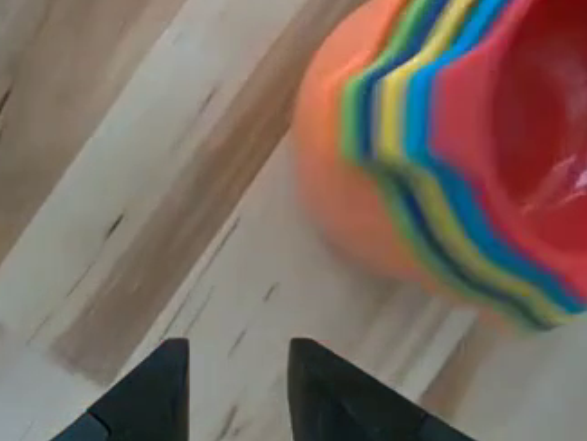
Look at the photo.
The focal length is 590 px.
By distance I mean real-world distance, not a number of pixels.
The estimated distance from the spot at pixel (248, 51) to the spot at pixel (454, 371) is 12.1 centimeters.
The spot at pixel (409, 214) lies at roughly 12.1 centimeters from the camera.
Looking through the camera, the spot at pixel (255, 102) is about 16.8 centimeters away.
Out of the spot at pixel (112, 337) and the spot at pixel (499, 230), closest to the camera is the spot at pixel (499, 230).
